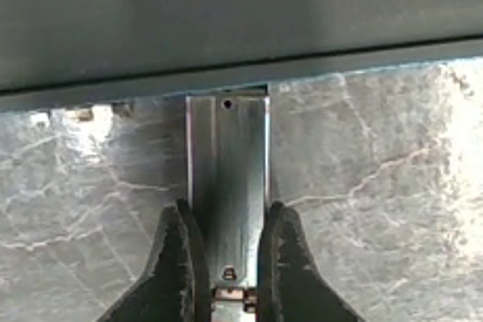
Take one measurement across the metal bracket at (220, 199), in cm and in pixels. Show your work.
True size ~ 1.3 cm
Opposite edges: (191, 199), (268, 199)
Apparent size = 268 - 191 = 77 px
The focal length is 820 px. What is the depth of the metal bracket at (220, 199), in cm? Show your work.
Depth = focal length * true size / apparent size = 820 * 1.3 / 77 = 13.8 cm
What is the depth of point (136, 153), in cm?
15.2
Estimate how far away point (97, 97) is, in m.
0.102
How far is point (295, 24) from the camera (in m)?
0.099
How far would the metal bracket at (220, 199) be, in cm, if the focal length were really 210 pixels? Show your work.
Depth = focal length * true size / apparent size = 210 * 1.3 / 77 = 3.5 cm
